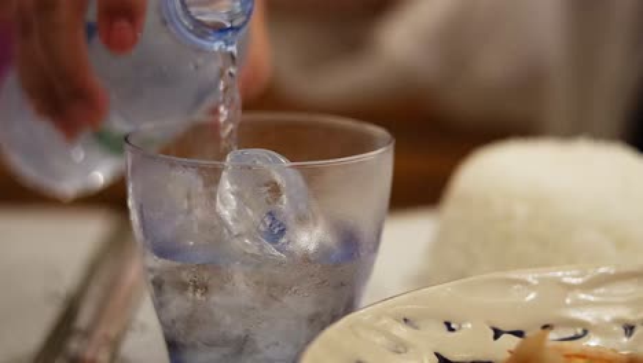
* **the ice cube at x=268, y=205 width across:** 0.026 m
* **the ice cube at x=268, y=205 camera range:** 0.422 m
